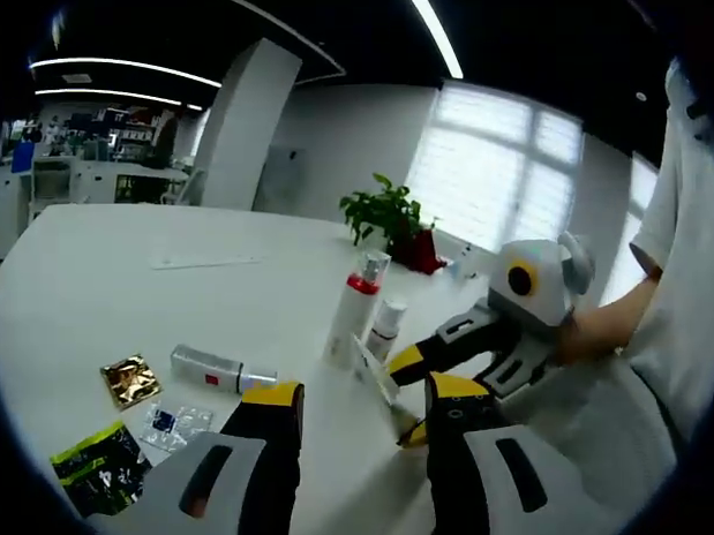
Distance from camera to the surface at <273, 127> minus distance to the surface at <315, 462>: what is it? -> That's about 2475 millimetres.
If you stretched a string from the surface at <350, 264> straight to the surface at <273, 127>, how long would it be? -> Around 2751 millimetres, point to point.
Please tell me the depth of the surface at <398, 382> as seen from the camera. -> I'd say 176 millimetres.
